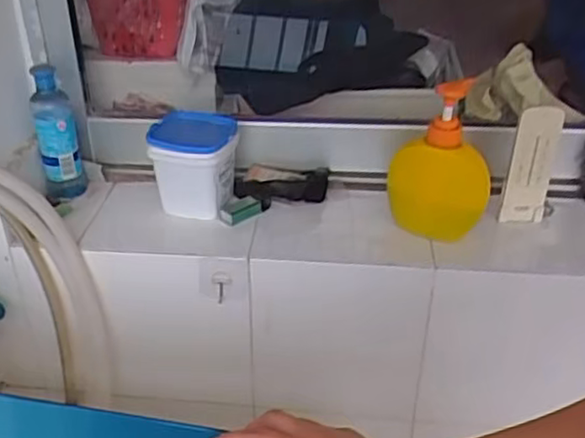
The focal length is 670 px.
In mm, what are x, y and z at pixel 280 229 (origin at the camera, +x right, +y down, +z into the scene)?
(-16, 14, 846)

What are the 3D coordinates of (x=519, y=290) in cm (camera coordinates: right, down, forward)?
(24.5, 7.8, 74.2)

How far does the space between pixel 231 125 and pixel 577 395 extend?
513 mm

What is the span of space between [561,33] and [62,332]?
744mm

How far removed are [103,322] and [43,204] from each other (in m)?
0.164

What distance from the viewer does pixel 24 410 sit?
0.520 m

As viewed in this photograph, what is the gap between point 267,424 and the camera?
1.643ft

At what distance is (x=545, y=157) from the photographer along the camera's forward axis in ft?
2.515

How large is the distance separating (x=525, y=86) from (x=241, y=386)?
1.715 ft

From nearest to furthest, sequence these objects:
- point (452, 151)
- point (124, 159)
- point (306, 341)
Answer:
1. point (452, 151)
2. point (306, 341)
3. point (124, 159)

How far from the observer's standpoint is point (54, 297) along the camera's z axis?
773mm

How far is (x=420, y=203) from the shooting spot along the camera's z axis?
757 millimetres

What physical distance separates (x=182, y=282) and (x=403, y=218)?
0.868ft

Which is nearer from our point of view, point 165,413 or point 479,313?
point 479,313

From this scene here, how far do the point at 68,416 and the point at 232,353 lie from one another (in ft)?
1.016

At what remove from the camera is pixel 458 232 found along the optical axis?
763mm

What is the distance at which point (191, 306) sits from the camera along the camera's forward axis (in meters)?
0.771

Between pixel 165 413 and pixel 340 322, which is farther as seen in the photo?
pixel 165 413

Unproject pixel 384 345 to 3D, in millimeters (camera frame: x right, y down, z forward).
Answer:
(107, 150, 796)

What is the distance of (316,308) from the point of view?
77.0 cm

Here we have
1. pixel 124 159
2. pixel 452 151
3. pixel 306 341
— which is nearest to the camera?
pixel 452 151

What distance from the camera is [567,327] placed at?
0.760 m

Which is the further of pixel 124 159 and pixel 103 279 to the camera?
pixel 124 159
